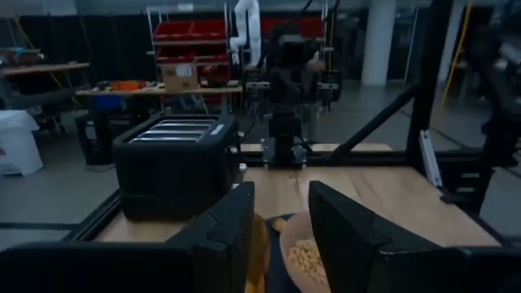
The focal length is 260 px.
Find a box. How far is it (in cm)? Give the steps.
Pixel: (180, 73)
Edges: (162, 79), (197, 75)
Span in the image = √((197 − 162)² + (79 − 75)²) = 35 px
True span ≈ 35.6 cm
Distance = focal length × true span ÷ span in the image = 260 × 35.6 ÷ 35 = 264.5 cm
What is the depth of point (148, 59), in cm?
402.4
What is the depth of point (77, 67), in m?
3.35
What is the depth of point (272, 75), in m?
0.47
